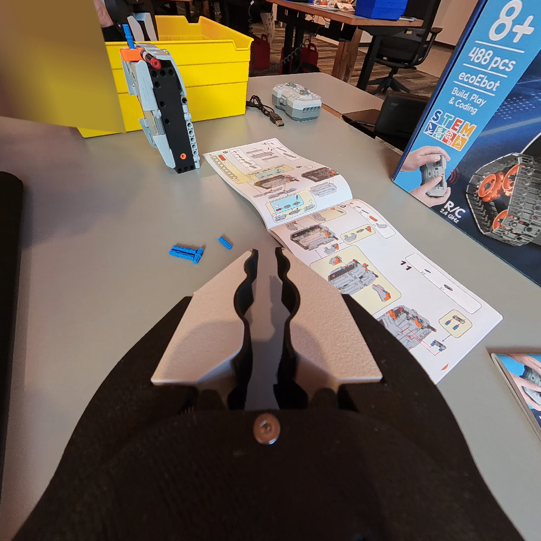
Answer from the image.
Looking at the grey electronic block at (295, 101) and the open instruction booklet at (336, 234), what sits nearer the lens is the open instruction booklet.
